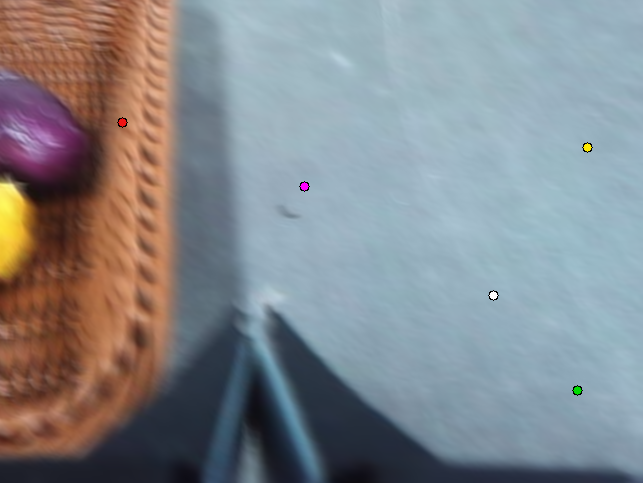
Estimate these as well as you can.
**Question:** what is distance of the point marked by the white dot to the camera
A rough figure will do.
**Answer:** Looks like 0.27 m.

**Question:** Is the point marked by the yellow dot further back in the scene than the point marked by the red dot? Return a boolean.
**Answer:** true

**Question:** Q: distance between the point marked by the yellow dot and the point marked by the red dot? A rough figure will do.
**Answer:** They're about 0.21 m apart.

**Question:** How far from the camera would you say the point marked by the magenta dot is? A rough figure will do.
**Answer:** The depth is 0.31 m.

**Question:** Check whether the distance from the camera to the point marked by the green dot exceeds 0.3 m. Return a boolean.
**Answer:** false

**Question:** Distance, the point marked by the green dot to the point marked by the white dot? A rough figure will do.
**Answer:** Straight line: 0.04 m.

